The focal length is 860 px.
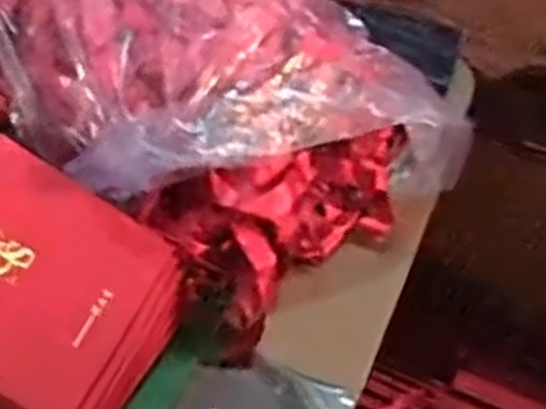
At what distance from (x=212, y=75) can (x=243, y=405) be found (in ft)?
0.748

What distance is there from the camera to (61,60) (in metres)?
0.603

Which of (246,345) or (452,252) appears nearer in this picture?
(246,345)

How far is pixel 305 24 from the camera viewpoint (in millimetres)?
631

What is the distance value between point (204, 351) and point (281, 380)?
0.059m

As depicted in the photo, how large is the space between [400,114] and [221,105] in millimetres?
128

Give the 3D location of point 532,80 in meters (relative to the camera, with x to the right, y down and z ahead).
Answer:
(0.242, -0.117, 0.822)

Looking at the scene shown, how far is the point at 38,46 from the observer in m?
0.630

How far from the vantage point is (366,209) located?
676 millimetres

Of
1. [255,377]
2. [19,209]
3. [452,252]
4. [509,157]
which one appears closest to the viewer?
[19,209]

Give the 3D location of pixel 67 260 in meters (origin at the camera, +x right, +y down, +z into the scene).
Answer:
(-0.131, 0.036, 0.544)

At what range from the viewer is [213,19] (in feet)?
1.985

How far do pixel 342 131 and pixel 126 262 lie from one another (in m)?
0.169

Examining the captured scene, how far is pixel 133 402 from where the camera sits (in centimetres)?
57.2

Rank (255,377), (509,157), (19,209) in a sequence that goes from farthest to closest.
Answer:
(509,157) > (255,377) > (19,209)

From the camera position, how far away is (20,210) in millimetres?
535

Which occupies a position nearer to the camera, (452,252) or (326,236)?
(326,236)

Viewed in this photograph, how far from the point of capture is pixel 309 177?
645 millimetres

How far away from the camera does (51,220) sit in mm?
541

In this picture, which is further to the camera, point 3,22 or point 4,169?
point 3,22

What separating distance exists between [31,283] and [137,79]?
6.38 inches

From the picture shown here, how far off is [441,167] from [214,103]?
0.200 m

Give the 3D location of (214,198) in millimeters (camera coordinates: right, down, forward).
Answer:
(-39, -4, 578)
